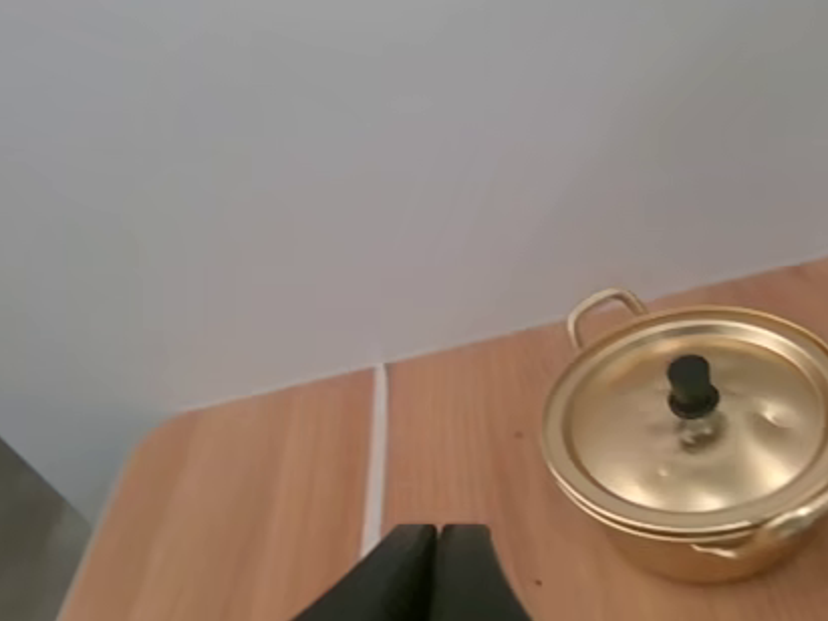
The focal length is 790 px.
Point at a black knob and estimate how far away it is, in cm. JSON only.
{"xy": [696, 398], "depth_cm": 40.9}
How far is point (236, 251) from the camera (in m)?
0.565
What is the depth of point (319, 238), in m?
0.565
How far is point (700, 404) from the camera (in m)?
0.412
